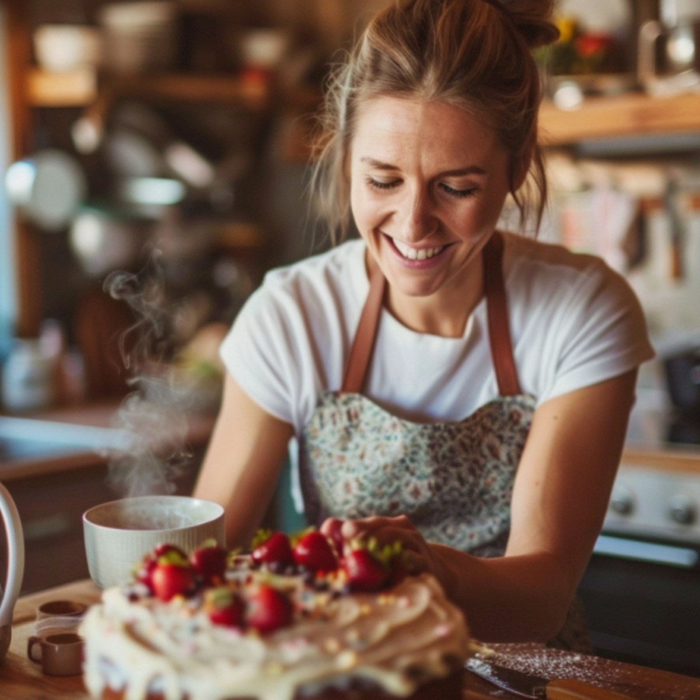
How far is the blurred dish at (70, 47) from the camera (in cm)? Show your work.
Edge pixels: (34, 47), (100, 47)
Actual size ≈ 19.0 cm
Apparent size = 100 − 34 = 66 px
Focal length ≈ 1060 px
Distance = focal length × actual size / apparent size = 1060 × 19.0 / 66 = 305.2 cm
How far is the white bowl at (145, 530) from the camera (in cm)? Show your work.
Edge pixels: (85, 552), (224, 512)
Actual size ≈ 15.4 cm
Apparent size = √((224 − 85)² + (552 − 512)²) = 145 px
Distance = focal length × actual size / apparent size = 1060 × 15.4 / 145 = 112.6 cm
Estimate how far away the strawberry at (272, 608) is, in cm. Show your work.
Edge pixels: (266, 583), (266, 633)
Actual size ≈ 3.9 cm
Apparent size = 633 − 583 = 50 px
Distance = focal length × actual size / apparent size = 1060 × 3.9 / 50 = 82.7 cm
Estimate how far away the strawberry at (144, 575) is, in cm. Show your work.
Edge pixels: (151, 552), (145, 587)
Actual size ≈ 3.1 cm
Apparent size = √((151 − 145)² + (587 − 552)²) = 36 px
Distance = focal length × actual size / apparent size = 1060 × 3.1 / 36 = 91.3 cm
